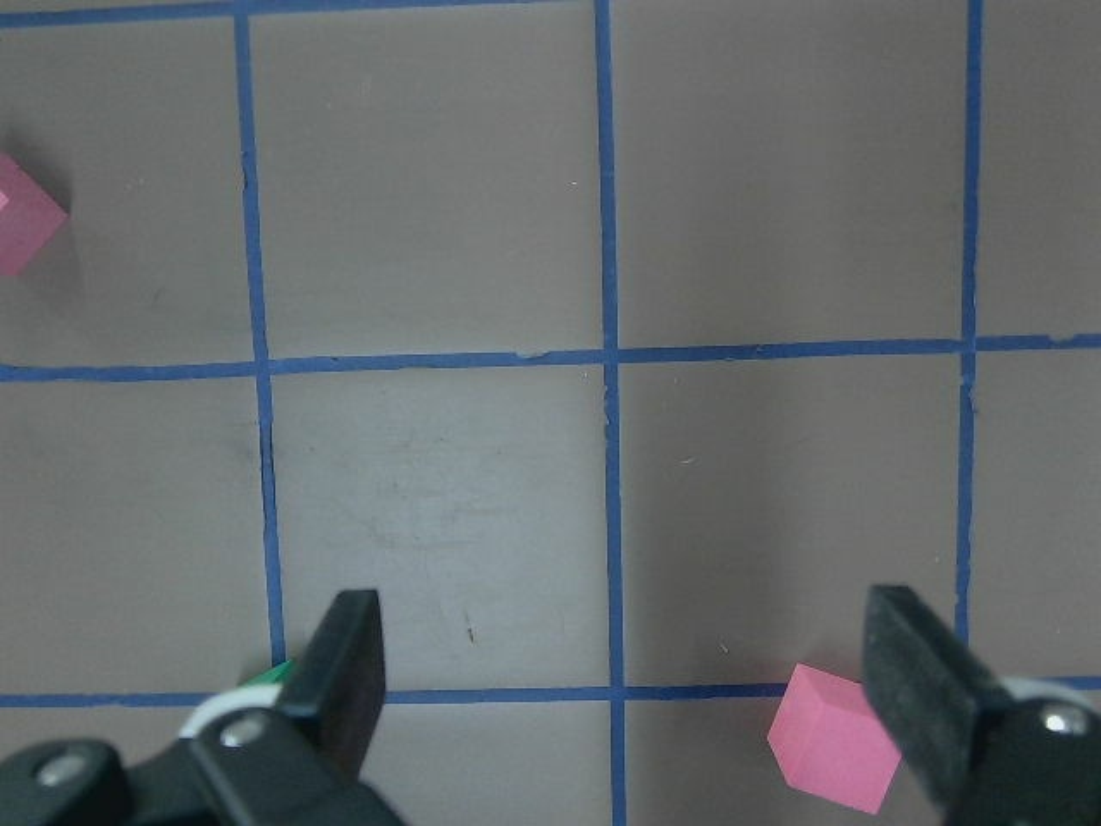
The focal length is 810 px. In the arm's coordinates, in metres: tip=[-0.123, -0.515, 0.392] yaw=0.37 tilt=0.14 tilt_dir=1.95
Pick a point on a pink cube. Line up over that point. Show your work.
Pink cube: pixel (835, 752)
Going straight down, the gripper lands at: (596, 428)
Gap right in the picture ≈ 0.146 m
Gap up in the picture ≈ -0.201 m
Picture right, in the arm's axes = (cos(yaw), sin(yaw)) = (cos(0.37), sin(0.37)) = (0.932, 0.362)
Picture up, in the arm's axes = (-sin(yaw), cos(yaw)) = (-0.362, 0.932)
Move = gap right × picture right + gap up × picture up = 0.146 × (0.932, 0.362) + (-0.201) × (-0.362, 0.932) = (0.209, -0.134) m
Goal = tip + move = (-0.123, -0.515) + (0.209, -0.134) = (0.086, -0.649) m
Distance to move = √(0.209² + (-0.134)²) = 0.248 m
Lined up before moving (within 0.02 m)? 0.248 ≥ 0.02, so no
